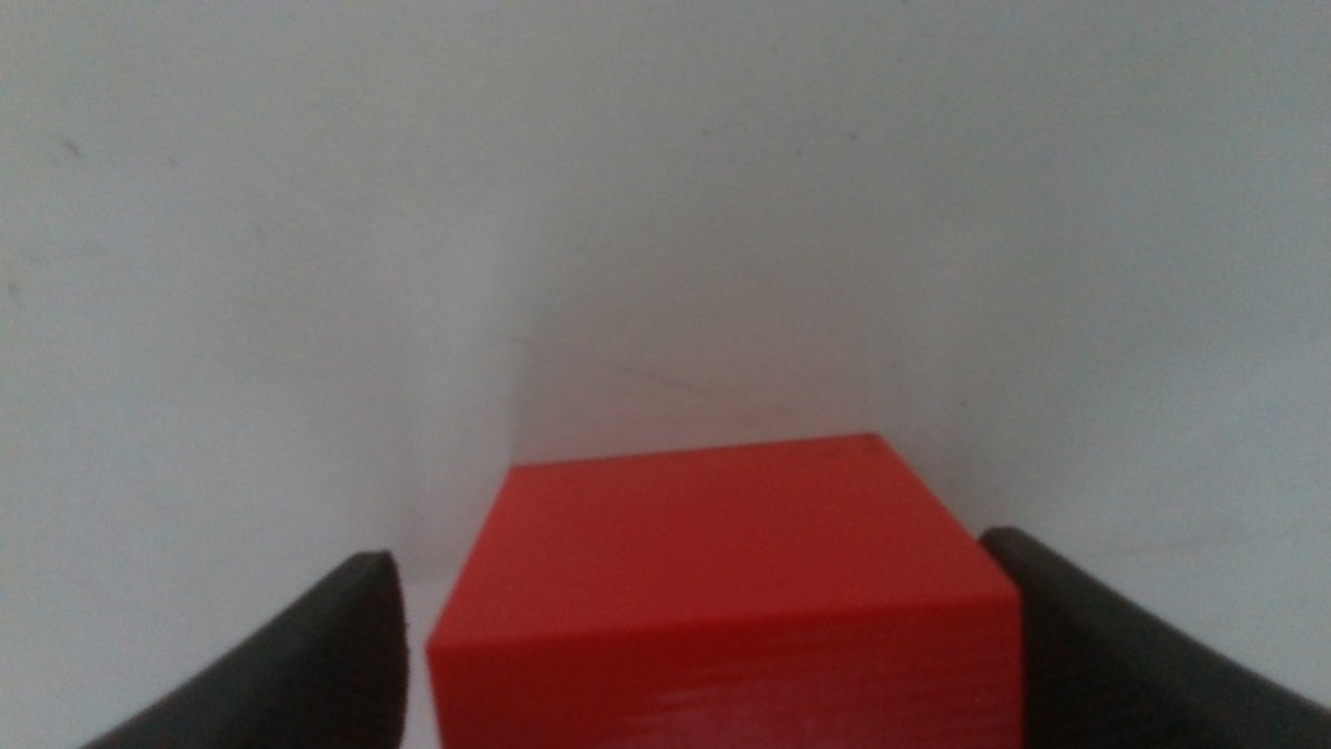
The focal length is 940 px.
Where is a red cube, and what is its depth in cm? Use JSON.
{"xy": [716, 593], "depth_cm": 8.9}
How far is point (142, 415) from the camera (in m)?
0.125
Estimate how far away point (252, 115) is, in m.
0.119
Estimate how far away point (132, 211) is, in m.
0.120
